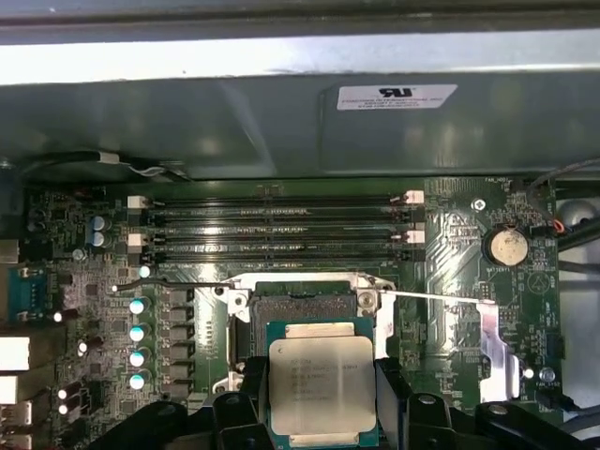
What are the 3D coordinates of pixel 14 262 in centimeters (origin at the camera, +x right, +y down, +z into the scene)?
(-14.6, 1.7, 19.0)

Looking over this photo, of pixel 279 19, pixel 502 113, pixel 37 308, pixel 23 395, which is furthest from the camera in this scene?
pixel 37 308

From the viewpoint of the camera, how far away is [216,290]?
8.28 inches

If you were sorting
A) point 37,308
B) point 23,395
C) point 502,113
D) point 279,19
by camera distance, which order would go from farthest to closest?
point 37,308 → point 23,395 → point 502,113 → point 279,19

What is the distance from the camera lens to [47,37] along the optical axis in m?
0.064

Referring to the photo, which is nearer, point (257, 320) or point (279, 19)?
point (279, 19)

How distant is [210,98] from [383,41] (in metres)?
0.056

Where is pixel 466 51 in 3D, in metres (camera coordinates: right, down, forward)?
(0.028, -0.030, 0.062)

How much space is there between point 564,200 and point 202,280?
221 millimetres

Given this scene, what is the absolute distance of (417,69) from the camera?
6.2 centimetres

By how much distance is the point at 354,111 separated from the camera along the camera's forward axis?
0.112m

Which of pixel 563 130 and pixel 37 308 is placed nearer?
pixel 563 130

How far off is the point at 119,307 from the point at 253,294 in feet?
0.256

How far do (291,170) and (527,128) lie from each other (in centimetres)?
10.6

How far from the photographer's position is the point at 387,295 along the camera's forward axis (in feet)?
0.672

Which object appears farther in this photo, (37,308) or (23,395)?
(37,308)

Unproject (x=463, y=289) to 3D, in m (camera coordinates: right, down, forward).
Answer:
(0.092, 0.033, 0.207)

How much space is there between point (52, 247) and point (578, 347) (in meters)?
0.314

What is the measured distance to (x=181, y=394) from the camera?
0.668 ft

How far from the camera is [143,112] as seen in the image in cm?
11.3

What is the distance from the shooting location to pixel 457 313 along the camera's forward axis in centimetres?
20.6

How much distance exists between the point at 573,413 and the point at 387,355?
0.093 metres

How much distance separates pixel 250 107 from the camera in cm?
10.9
